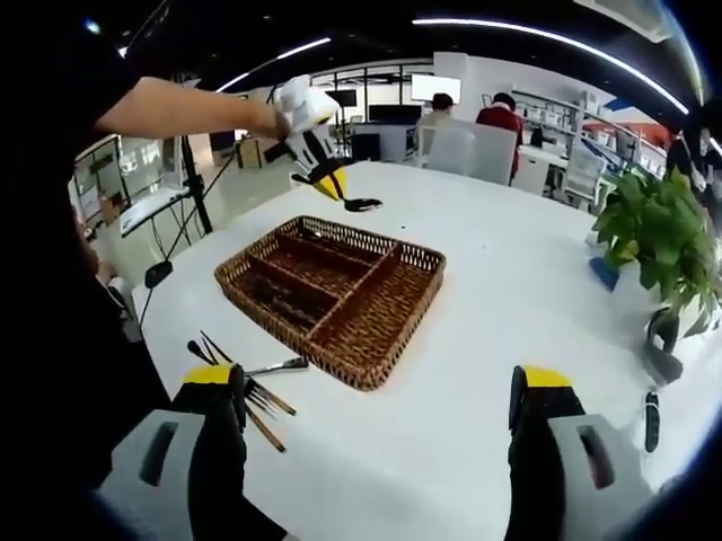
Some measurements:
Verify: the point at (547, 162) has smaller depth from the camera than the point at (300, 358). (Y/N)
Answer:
N
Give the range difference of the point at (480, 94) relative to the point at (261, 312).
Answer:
The distance from the camera to the point at (480, 94) minus the distance to the point at (261, 312) comes out to 3288mm.
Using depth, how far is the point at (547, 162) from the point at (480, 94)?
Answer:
The Euclidean distance from the point at (547, 162) to the point at (480, 94) measures 2789mm.
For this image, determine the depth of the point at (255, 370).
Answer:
The range from the camera to the point at (255, 370) is 271mm.
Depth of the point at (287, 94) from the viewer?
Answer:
The point at (287, 94) appears at a camera distance of 243mm.
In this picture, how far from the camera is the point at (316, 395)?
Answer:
The point at (316, 395) appears at a camera distance of 251mm.
